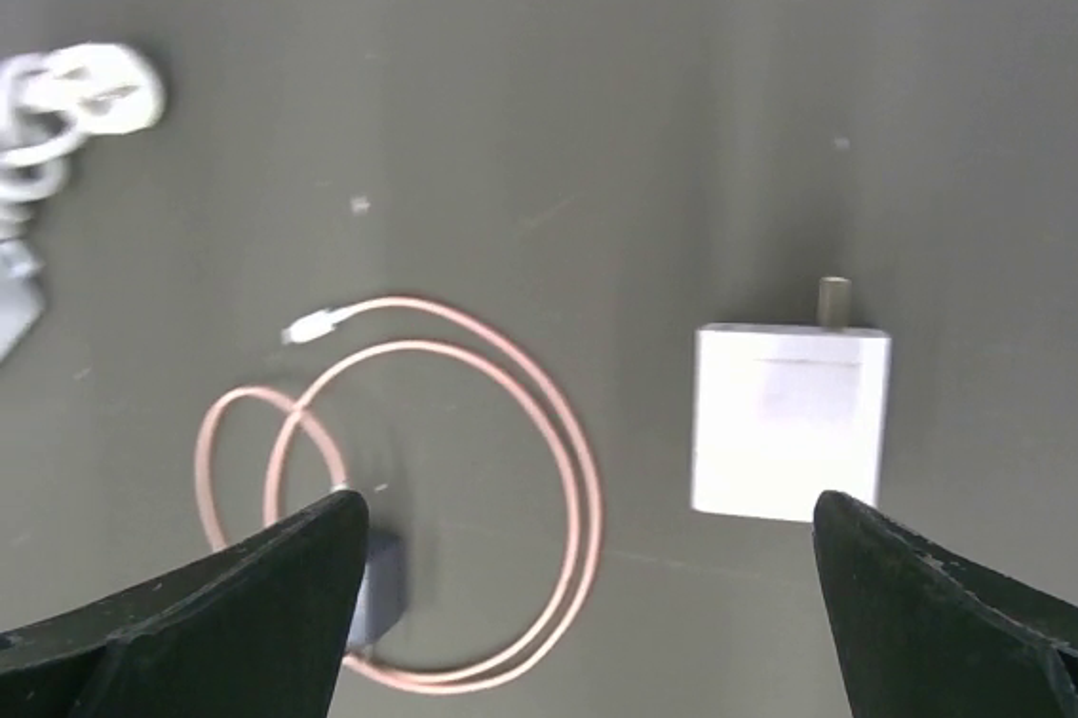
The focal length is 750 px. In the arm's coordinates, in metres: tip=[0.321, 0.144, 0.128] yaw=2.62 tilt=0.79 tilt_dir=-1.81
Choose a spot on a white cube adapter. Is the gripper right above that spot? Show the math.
White cube adapter: at (791, 397)
Where the gripper would land: (682, 427)
Error right in the image: about 0.037 m
Error up in the image: about 0.014 m
Image right, in the arm's axes = (cos(yaw), sin(yaw)) = (cos(2.62), sin(2.62)) = (-0.867, 0.498)
Image up, in the arm's axes = (-sin(yaw), cos(yaw)) = (-0.498, -0.867)
Move = error right * image right + error up * image up = 0.037 * (-0.867, 0.498) + 0.014 * (-0.498, -0.867) = (-0.039, 0.006) m
Target = tip + move = (0.321, 0.144) + (-0.039, 0.006) = (0.282, 0.150) m
Length of the move = sqrt((-0.039)^2 + 0.006^2) = 0.039 m
Lined up (within 0.02 m)? 0.039 >= 0.02, so no
